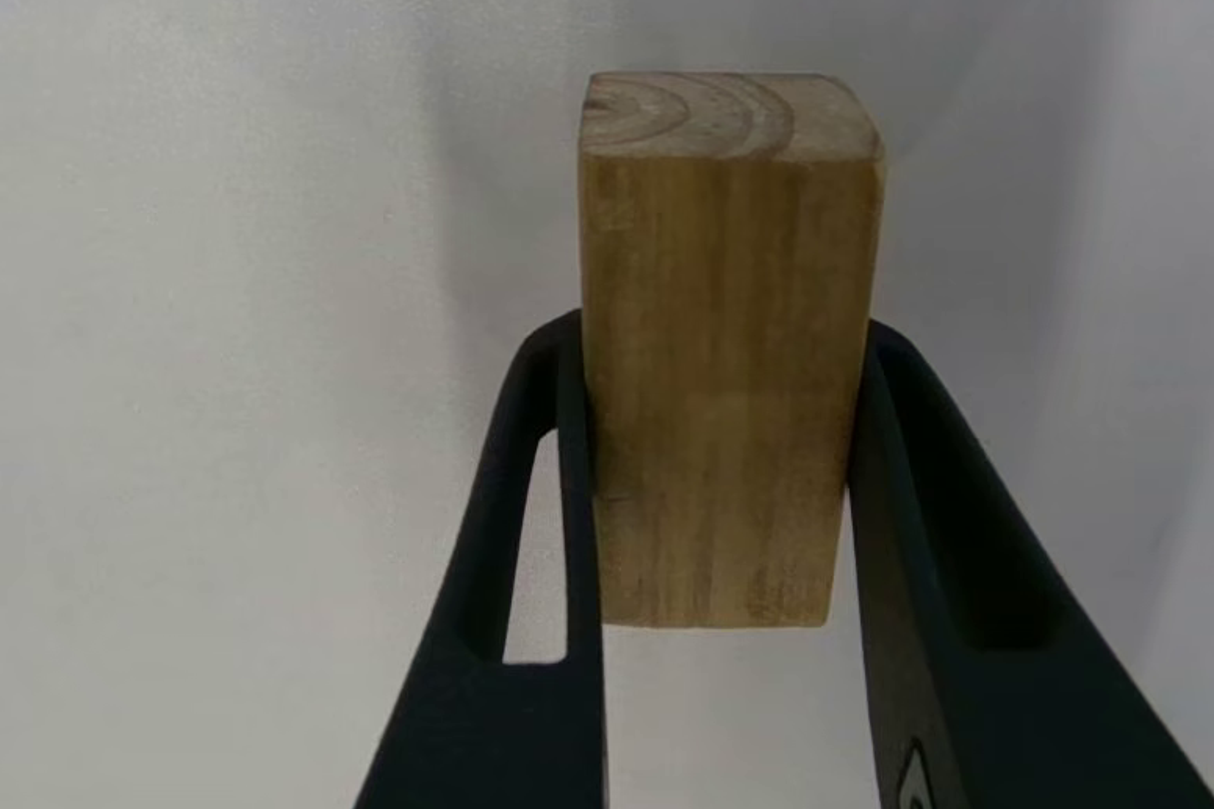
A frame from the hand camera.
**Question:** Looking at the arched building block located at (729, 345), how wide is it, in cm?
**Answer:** approximately 2.8 centimeters

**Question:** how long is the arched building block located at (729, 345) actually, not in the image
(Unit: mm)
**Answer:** approximately 63 millimeters

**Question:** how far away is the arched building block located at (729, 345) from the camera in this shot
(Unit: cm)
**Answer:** approximately 10.2 centimeters

